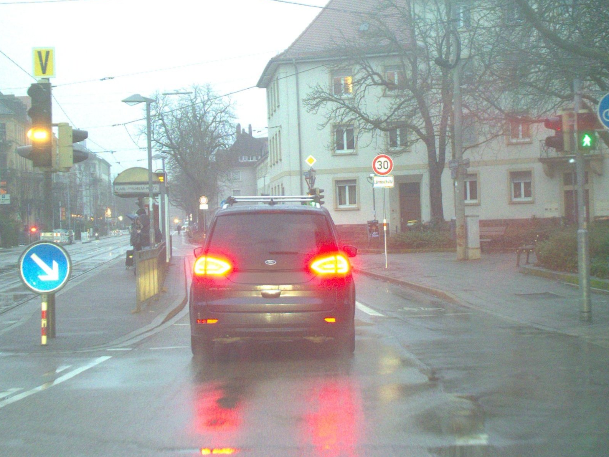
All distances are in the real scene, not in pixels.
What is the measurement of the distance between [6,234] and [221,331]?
147 inches

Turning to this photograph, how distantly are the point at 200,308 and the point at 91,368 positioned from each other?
3000mm

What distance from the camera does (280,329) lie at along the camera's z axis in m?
13.5

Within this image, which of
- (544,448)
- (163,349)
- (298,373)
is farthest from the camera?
(163,349)

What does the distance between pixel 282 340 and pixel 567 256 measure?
1537 cm

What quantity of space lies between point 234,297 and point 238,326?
1.08 ft

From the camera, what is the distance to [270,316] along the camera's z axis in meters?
13.6

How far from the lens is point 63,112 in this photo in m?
16.9

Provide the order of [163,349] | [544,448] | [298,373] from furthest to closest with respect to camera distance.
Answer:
1. [163,349]
2. [298,373]
3. [544,448]

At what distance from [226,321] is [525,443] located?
5227mm

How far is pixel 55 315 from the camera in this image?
631 inches

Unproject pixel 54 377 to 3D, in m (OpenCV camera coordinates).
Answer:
(-2.44, 1.45, 12.84)

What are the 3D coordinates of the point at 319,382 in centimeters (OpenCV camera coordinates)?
(14, 140, 1205)

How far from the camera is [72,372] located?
13034 mm

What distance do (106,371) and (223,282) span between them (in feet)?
5.87

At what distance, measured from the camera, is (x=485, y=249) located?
128 feet

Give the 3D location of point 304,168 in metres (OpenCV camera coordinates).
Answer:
(0.01, -3.27, 72.64)

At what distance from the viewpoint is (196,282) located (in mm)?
16270

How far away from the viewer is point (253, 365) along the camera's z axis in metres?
13.7

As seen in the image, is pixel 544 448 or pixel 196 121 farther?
pixel 196 121

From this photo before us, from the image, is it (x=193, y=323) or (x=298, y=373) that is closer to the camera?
(x=298, y=373)

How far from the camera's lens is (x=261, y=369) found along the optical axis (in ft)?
44.5

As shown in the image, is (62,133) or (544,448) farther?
(62,133)
